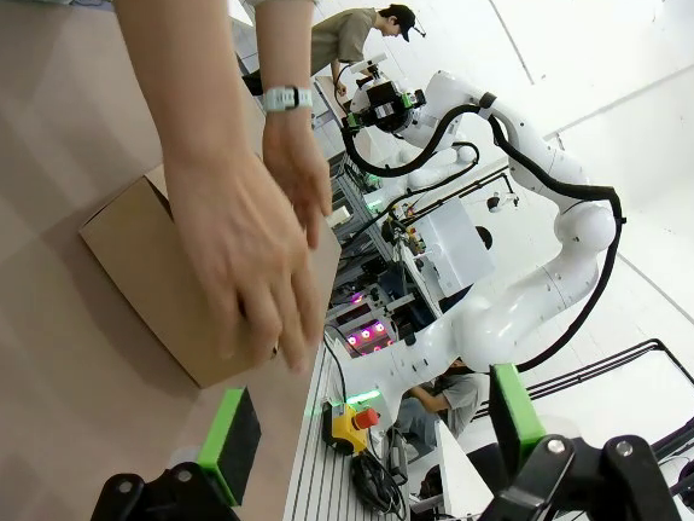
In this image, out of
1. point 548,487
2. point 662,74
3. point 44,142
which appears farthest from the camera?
point 662,74

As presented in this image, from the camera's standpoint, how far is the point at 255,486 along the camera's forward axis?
36.9 centimetres

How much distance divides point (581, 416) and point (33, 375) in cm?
293.8

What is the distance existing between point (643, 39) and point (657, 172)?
4.612ft

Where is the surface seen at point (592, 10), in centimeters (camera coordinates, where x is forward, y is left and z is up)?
(319.6, -230.3, 238.4)

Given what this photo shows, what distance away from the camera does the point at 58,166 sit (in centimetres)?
31.4

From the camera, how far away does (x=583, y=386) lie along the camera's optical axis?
2611 mm

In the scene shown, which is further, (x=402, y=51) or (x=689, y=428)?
(x=402, y=51)

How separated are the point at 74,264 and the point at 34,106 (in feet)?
0.505

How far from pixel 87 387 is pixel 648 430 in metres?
2.812

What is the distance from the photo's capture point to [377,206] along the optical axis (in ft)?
8.275

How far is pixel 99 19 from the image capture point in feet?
1.465

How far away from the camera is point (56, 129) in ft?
1.061

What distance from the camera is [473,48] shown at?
3.546m

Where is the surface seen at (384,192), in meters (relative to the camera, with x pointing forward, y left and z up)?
(2.505, -0.216, 0.392)

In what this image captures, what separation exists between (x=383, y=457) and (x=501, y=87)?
3635mm

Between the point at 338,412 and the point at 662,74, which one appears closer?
the point at 338,412

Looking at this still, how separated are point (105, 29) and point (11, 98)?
0.245 metres

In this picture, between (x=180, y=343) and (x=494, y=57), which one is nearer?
(x=180, y=343)

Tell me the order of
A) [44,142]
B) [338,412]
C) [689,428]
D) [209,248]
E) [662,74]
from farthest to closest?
[662,74]
[689,428]
[338,412]
[44,142]
[209,248]

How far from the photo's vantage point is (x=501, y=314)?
858 millimetres

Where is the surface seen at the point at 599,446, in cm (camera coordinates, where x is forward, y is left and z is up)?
(215.6, -151.1, -112.6)

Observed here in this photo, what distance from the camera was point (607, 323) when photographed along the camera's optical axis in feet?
9.674
